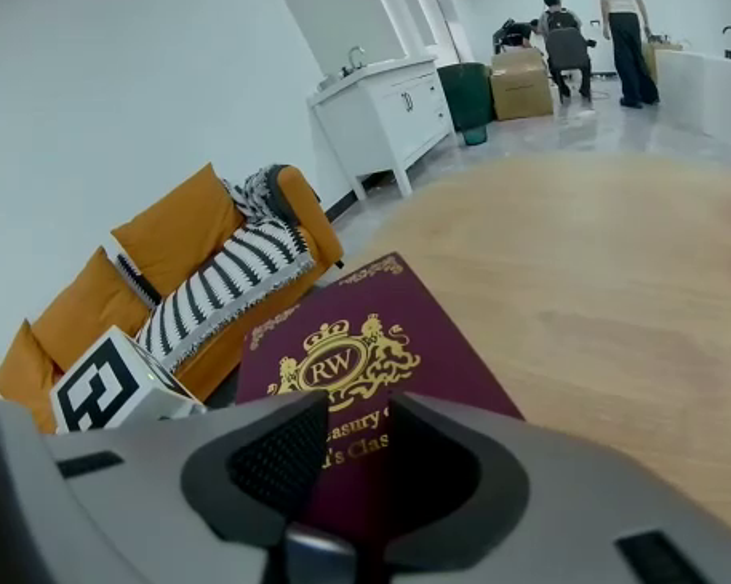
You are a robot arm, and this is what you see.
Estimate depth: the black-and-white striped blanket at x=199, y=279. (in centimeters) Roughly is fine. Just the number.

79

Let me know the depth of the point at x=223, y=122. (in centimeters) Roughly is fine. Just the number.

101

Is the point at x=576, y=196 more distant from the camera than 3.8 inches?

Yep.

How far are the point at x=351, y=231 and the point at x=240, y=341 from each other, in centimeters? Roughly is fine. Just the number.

96

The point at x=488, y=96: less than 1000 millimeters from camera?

Nope.

